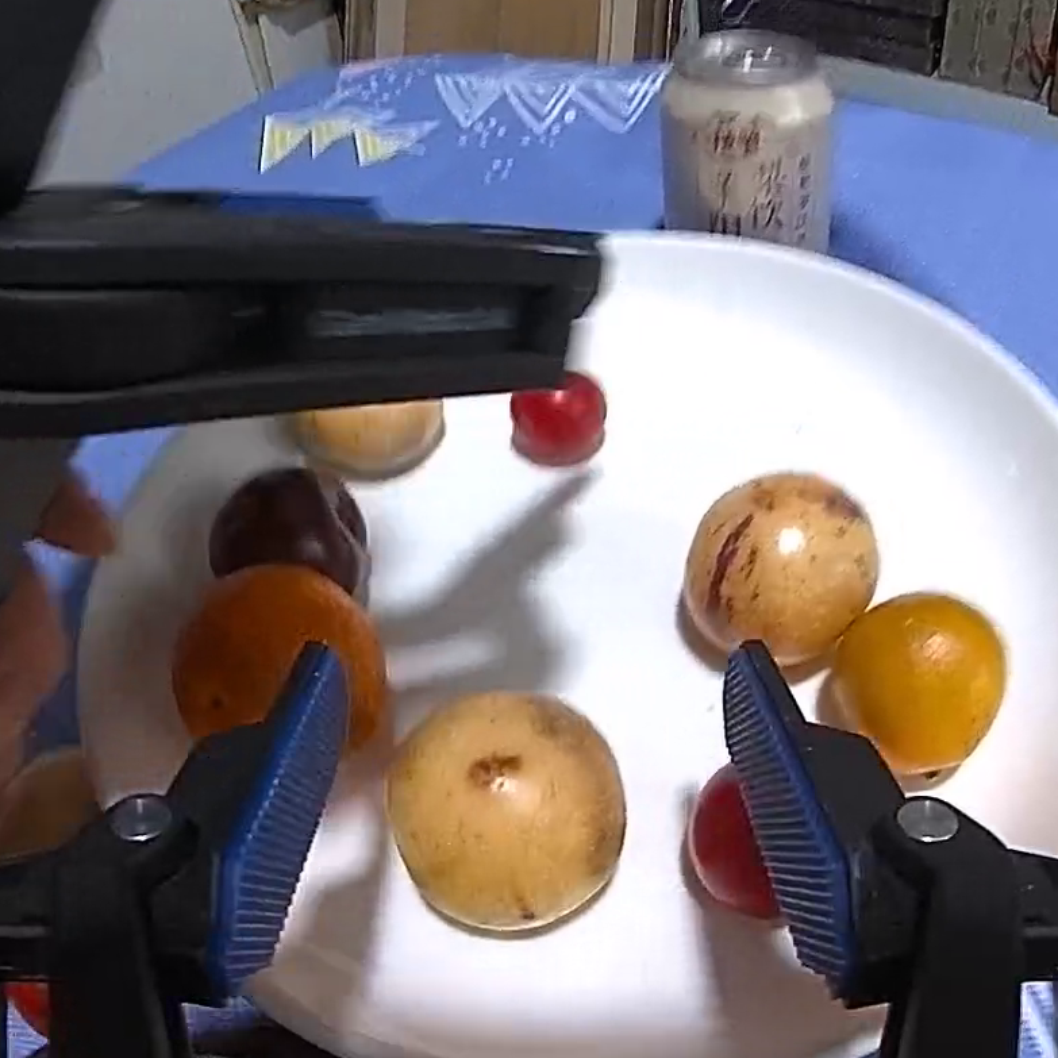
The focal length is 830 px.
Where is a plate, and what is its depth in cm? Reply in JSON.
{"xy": [941, 364], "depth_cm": 22.3}
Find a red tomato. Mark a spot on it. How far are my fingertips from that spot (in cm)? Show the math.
Where the fingertips would meet: pixel (545, 677), depth ≈ 12.9 cm
Red tomato: pixel (557, 418), depth ≈ 23.1 cm
Ahead = object depth − fingertip depth = 23.1 − 12.9 = 10.2 cm
Right of the fingertips ≈ 0.4 cm
Down from the fingertips ≈ -4.5 cm
Total distance = √(ahead² + right² + down²) = √(10.2² + 0.4² + (-4.5)²) = 11.2 cm
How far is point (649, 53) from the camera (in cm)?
113.5
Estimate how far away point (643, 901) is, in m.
0.148
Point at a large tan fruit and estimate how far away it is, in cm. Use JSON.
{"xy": [504, 810], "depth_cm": 13.0}
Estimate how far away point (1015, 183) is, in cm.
34.4
